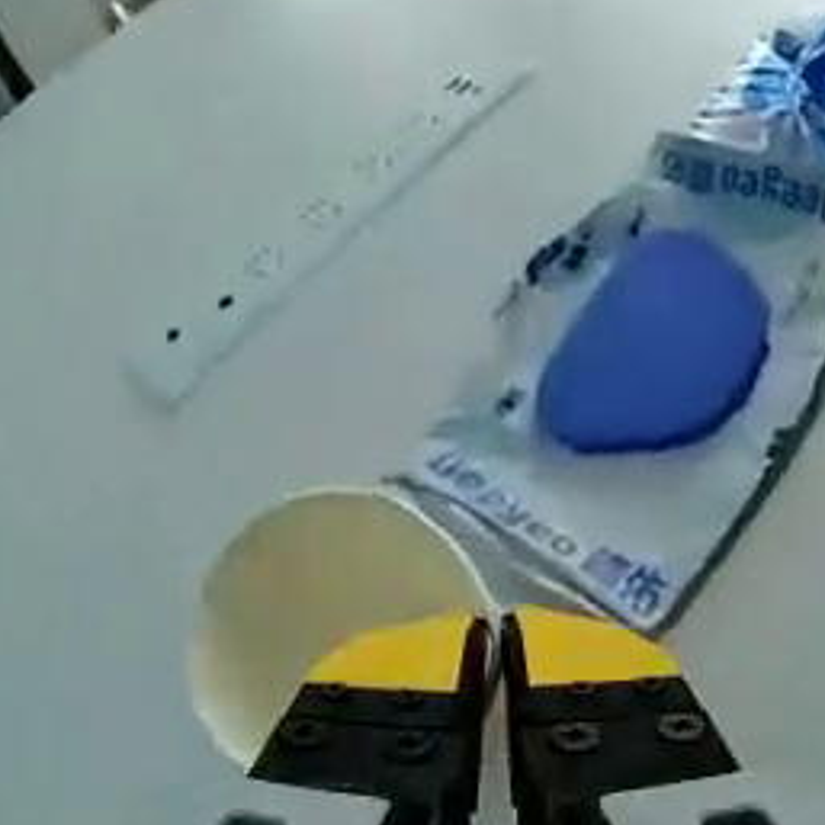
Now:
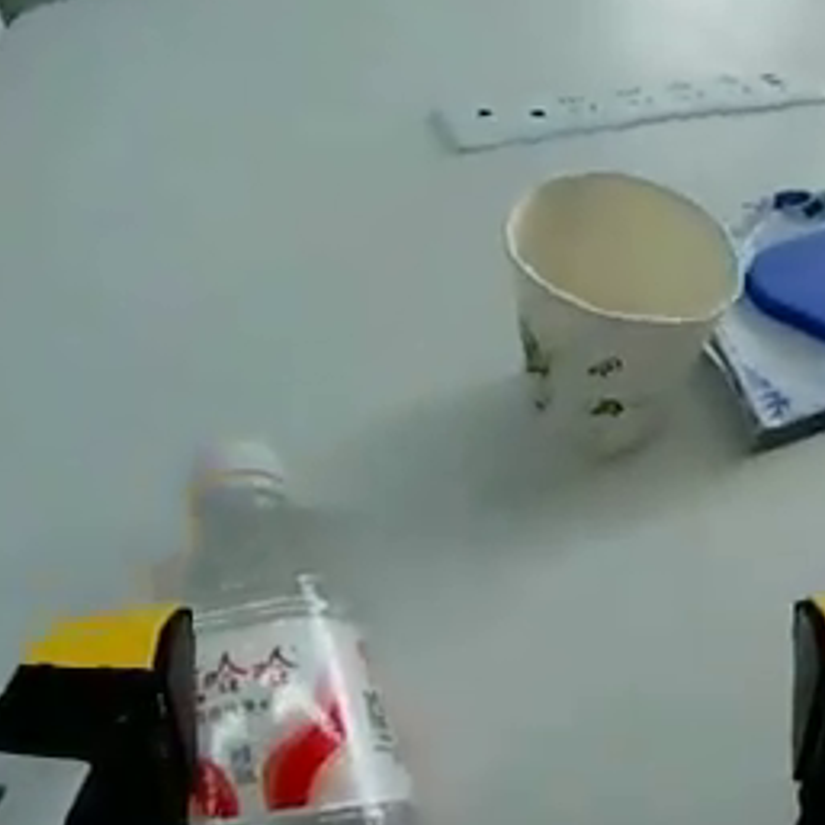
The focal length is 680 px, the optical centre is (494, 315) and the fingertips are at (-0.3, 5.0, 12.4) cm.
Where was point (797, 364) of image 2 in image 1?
[650, 506]
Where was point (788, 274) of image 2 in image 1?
[591, 381]
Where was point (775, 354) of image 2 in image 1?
[619, 508]
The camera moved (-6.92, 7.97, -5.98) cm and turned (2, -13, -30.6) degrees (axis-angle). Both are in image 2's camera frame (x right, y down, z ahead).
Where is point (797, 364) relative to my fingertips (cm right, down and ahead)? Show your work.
Match in image 1: (650, 506)
Lens distortion: noticeable, but triangulation still works here
Without the rotation = (650, 506) rotated by (-2, 13, 30.6) degrees = (680, 643)
Disparity in y = 643 - 364 = 279 px
Pixels from centre = 643 - 315 = 328 px
Depth = (focal length * move down - pixels from centre * move ahead) / disparity = (680 * 7.97 - 328 * (-5.98)) / 279 = (5419.6 - (-1961.44)) / 279 = 7381.04 / 279 = 26.5 cm
Right of the camera ~ 12.7 cm
Down from the camera ~ 2.1 cm
Offset = (right, down, depth) - fingertips = (12.7, 2.1, 26.5) - (-0.3, 5.0, 12.4) = (13.0, -2.9, 14.1) cm
Would the fingertips close on that exact spot? no
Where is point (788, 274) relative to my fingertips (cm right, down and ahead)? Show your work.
Match in image 1: (591, 381)
Lens distortion: noticeable, but triangulation still works here
Without the rotation = (591, 381) rotated by (-2, 13, 30.6) degrees = (692, 493)
Disparity in y = 493 - 274 = 219 px
Pixels from centre = 493 - 315 = 178 px
Depth = (focal length * move down - pixels from centre * move ahead) / disparity = (680 * 7.97 - 178 * (-5.98)) / 219 = (5419.6 - (-1064.44)) / 219 = 6484.04 / 219 = 29.6 cm
Right of the camera ~ 13.7 cm
Down from the camera ~ -1.9 cm
Offset = (right, down, depth) - fingertips = (13.7, -1.9, 29.6) - (-0.3, 5.0, 12.4) = (14.0, -6.9, 17.2) cm
Would the fingertips close on that exact spot? no
